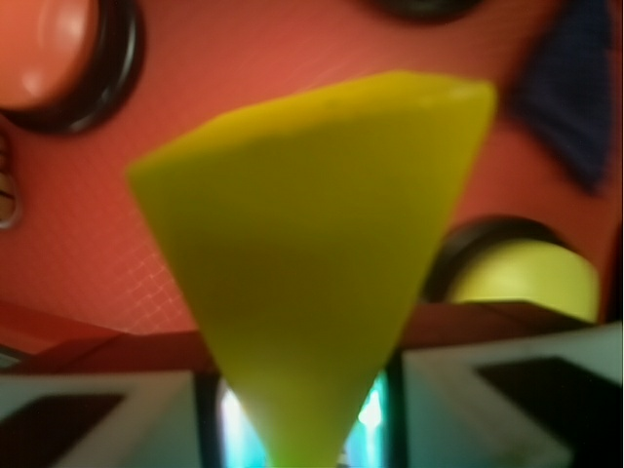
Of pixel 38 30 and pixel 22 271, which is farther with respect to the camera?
pixel 22 271

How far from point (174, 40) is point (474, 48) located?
0.129 meters

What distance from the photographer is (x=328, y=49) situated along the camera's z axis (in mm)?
132

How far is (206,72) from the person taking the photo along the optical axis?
0.448 feet

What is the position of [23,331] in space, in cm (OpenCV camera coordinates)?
(-14.2, 4.9, 15.5)

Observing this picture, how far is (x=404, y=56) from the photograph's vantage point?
5.15 inches

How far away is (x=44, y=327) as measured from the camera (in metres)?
0.158

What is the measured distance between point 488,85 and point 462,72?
0.042 feet

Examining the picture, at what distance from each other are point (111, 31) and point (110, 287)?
0.116 metres

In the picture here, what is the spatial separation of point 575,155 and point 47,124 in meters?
0.241

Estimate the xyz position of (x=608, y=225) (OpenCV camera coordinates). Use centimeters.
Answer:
(14.9, -0.6, 13.9)

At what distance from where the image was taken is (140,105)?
141 mm

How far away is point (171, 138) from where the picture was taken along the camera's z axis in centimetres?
14.4

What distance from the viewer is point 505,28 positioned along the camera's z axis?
127mm

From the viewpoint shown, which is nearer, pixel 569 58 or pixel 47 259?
pixel 569 58

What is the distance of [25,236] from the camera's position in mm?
157

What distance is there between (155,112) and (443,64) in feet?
0.416

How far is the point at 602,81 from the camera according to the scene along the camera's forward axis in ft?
0.399

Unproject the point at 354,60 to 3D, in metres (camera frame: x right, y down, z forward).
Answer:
(0.024, -0.075, 0.132)
